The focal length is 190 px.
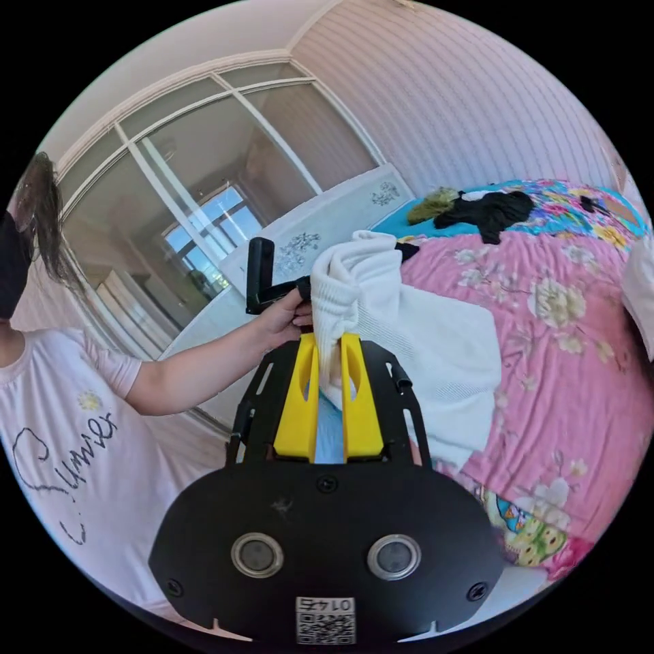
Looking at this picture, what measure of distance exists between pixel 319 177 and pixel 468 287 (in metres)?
1.399

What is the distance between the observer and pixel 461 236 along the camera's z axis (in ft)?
2.080

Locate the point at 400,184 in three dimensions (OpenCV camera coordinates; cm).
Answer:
(67.9, -139.6, 138.1)

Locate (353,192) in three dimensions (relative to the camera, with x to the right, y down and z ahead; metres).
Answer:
(0.200, -1.099, 1.238)

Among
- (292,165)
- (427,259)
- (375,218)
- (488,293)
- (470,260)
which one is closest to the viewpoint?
(488,293)

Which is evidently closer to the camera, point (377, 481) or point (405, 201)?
point (377, 481)

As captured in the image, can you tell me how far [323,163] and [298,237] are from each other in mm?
754

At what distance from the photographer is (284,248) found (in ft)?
3.726

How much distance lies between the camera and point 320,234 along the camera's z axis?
120.7cm

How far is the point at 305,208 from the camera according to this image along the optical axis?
3.736ft

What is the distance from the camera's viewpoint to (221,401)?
1.286 meters

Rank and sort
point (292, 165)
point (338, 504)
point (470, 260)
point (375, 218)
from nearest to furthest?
point (338, 504)
point (470, 260)
point (292, 165)
point (375, 218)

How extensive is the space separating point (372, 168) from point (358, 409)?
202.0 centimetres

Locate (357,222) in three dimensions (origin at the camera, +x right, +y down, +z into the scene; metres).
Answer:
(0.220, -0.844, 1.293)

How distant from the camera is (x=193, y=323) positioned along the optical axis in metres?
1.110

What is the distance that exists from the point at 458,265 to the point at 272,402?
70.1cm

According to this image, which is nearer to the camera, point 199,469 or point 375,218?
point 199,469

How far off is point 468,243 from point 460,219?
0.267 m

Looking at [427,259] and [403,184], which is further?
[403,184]

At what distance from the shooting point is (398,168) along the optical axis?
1325 millimetres

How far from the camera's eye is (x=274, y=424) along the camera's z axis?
0.218 ft

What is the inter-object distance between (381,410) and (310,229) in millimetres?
1333

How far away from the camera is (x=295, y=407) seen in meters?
0.074
